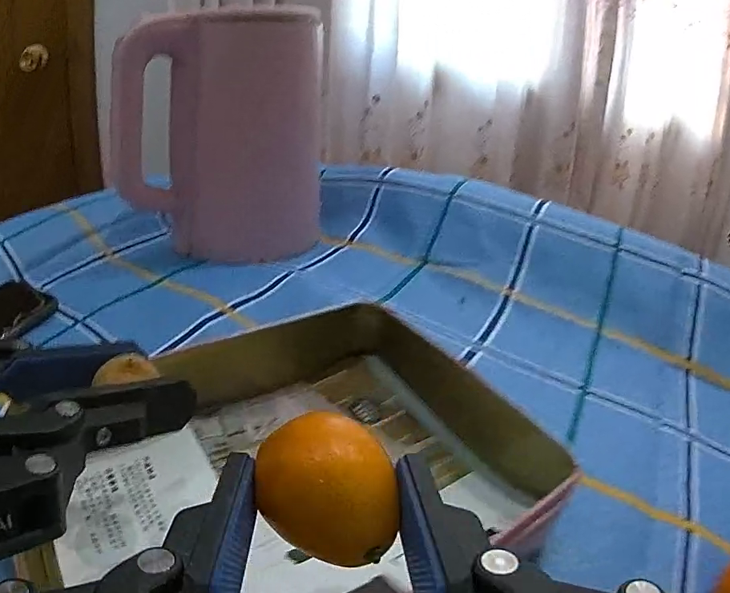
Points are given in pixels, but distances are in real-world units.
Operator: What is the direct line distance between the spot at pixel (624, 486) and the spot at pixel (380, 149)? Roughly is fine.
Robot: 984 mm
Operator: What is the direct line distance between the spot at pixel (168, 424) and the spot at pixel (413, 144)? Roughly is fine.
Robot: 1110 mm
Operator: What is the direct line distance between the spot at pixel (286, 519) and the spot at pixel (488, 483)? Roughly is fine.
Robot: 138 mm
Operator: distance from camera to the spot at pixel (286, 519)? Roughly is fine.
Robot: 102 mm
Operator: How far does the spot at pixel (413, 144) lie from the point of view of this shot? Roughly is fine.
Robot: 1157 mm
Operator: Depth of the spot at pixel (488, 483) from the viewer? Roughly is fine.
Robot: 212 mm
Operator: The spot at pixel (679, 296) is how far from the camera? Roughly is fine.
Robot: 334 mm
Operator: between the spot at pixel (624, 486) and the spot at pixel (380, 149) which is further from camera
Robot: The spot at pixel (380, 149)
